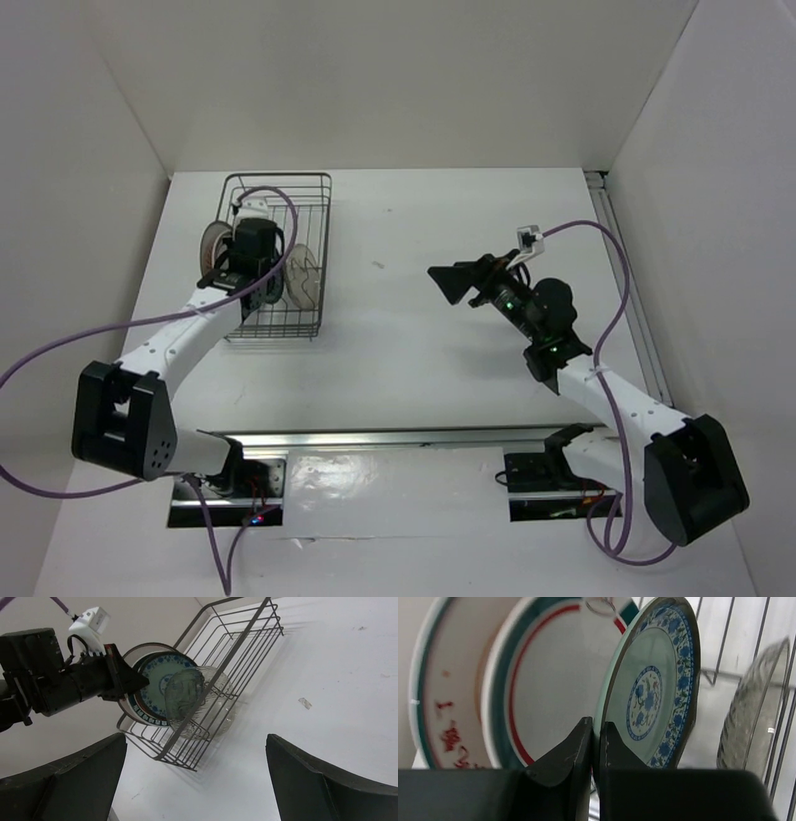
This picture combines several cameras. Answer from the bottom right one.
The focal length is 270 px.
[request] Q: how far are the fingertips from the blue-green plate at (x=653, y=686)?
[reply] The distance from the fingertips to the blue-green plate at (x=653, y=686) is 6 centimeters.
